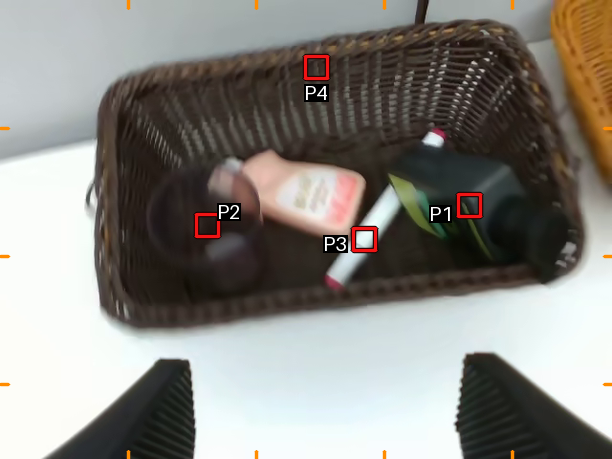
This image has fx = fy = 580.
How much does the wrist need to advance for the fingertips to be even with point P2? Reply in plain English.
About 322 millimeters, forward only.
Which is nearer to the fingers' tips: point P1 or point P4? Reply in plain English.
closer: point P1
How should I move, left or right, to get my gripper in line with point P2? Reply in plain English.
Left, as far as I can tell.
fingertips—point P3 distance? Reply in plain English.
About 310 millimeters from point P3.
